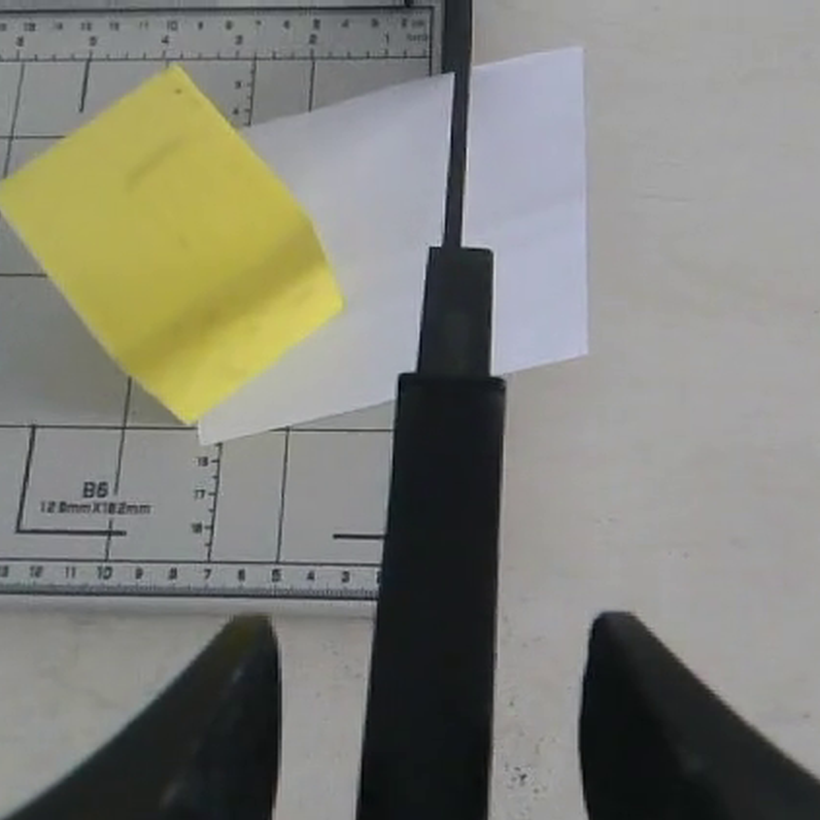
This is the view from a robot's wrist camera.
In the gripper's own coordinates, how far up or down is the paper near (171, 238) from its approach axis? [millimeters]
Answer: Up 32 millimeters.
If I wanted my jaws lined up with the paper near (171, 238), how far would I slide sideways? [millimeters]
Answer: Left 65 millimeters.
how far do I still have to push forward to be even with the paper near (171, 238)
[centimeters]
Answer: About 14.3 centimeters.
